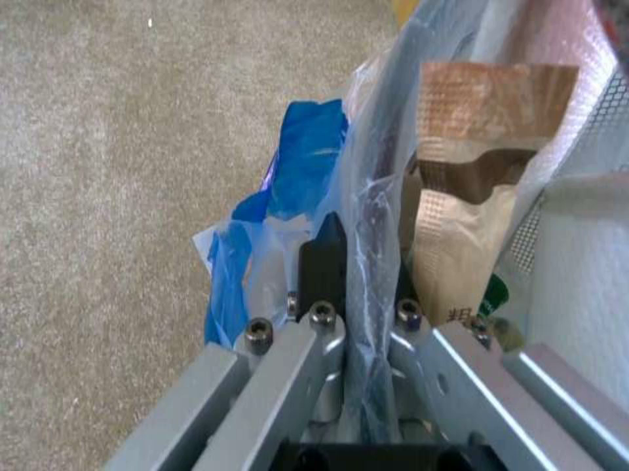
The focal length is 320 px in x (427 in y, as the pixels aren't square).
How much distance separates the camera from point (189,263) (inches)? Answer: Approx. 14.5 in.
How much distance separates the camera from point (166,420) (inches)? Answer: Approx. 2.6 in.
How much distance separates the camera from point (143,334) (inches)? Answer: Approx. 13.0 in.
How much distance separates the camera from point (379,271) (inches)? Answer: Approx. 4.3 in.
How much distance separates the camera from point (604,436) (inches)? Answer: Approx. 2.5 in.
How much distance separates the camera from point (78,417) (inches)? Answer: Approx. 11.6 in.
